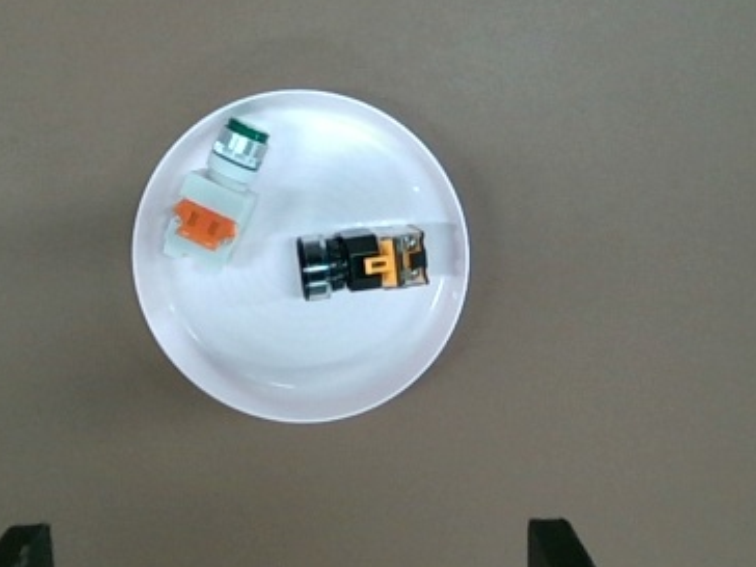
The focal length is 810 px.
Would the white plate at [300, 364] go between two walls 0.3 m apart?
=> yes
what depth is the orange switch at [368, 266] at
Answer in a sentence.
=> From the lens, the orange switch at [368, 266] is about 0.419 m away.
